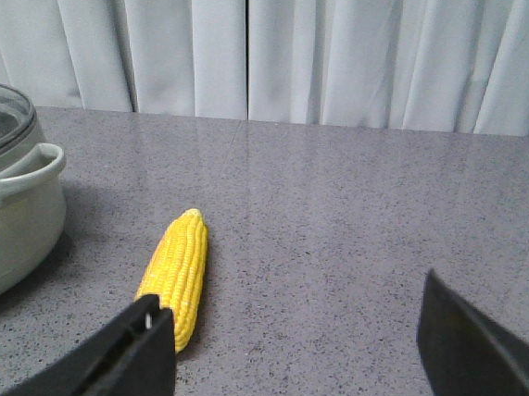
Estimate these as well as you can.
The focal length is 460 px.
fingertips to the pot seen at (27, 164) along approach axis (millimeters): 263
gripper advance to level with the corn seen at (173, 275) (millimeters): 229
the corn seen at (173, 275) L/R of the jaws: left
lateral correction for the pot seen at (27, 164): left
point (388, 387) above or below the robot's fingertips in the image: below
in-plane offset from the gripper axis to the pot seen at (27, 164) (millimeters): 216 to the left and 36 down
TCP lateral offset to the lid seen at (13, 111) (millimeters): 266 to the left
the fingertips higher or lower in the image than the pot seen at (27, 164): lower
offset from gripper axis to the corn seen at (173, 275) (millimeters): 96 to the left and 120 down
